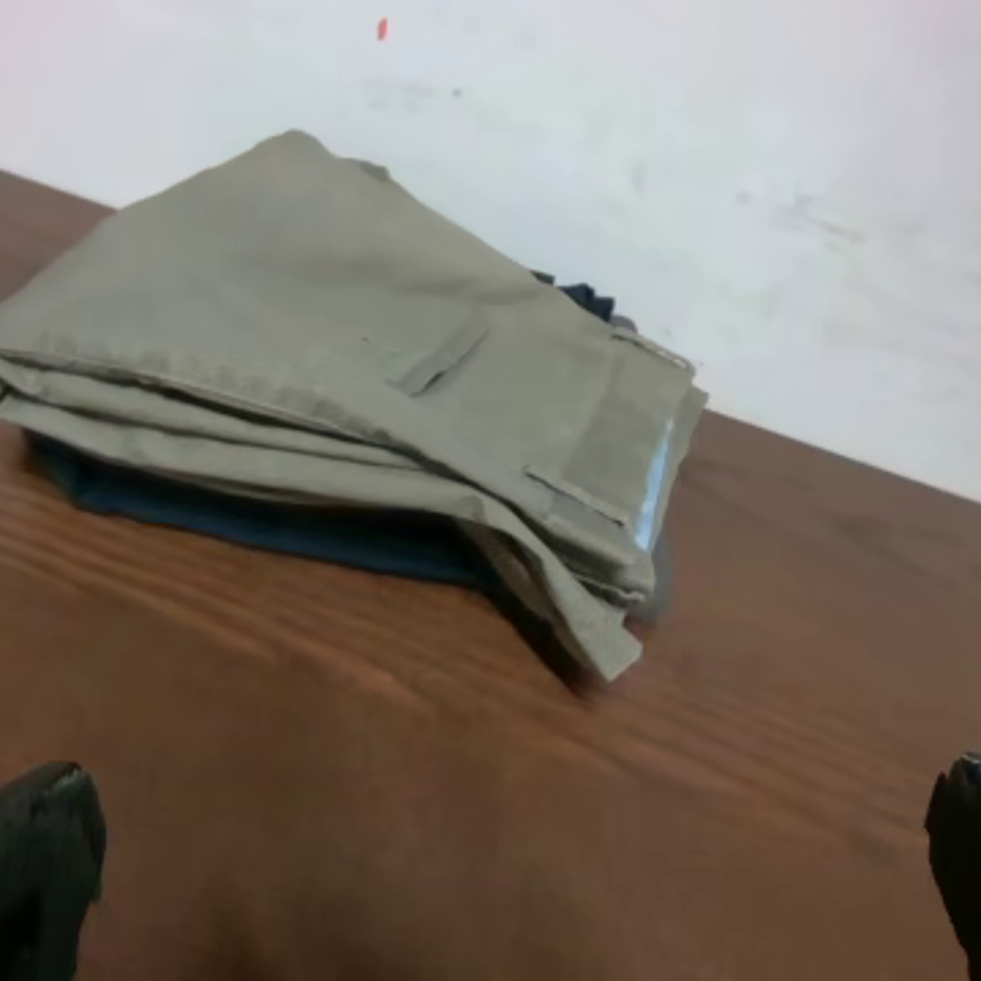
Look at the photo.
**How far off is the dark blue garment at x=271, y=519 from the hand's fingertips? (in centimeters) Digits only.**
29.1

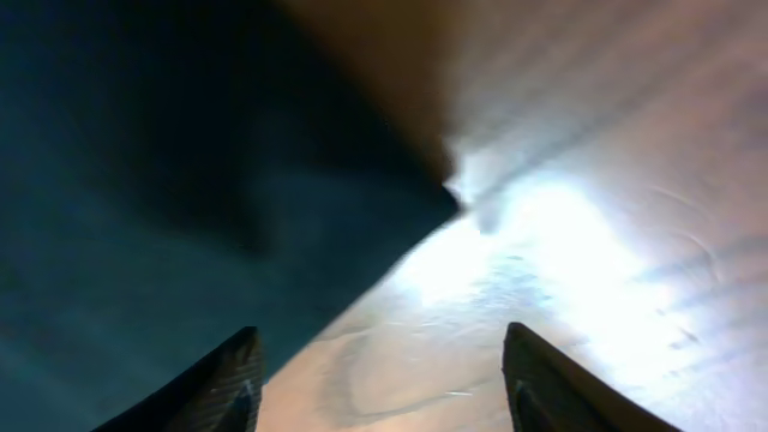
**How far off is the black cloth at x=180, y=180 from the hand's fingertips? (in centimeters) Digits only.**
7.0

